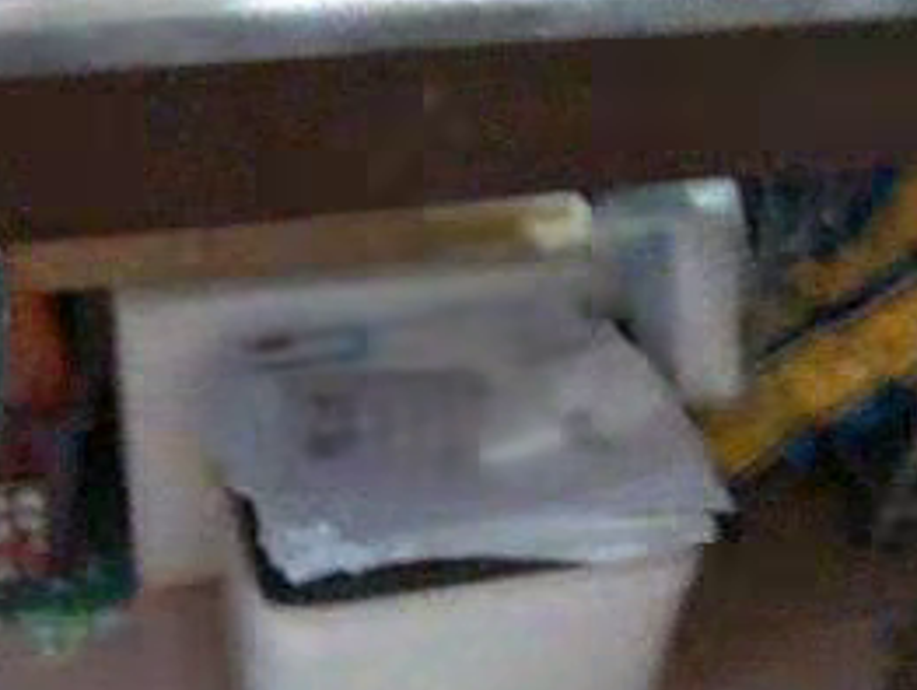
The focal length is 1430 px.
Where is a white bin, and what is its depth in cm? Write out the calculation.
Location: (519, 663)
Opposite edges: (237, 658), (656, 680)
Apparent span = sqrt((656 - 237)**2 + (680 - 658)**2) = 420 px
Actual span ~ 29.5 cm
Distance = focal length * actual span / apparent span = 1430 * 29.5 / 420 = 100.4 cm
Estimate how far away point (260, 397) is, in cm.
96.1
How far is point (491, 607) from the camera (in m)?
0.901
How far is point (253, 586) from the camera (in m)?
0.884
